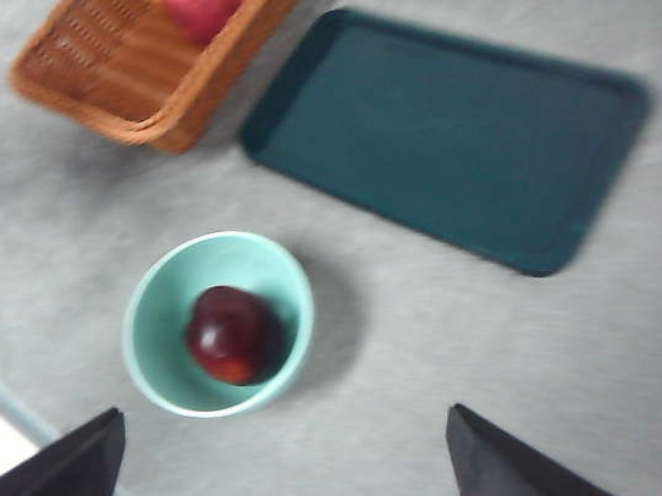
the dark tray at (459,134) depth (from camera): 39.7 cm
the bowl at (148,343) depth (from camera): 35.3 cm
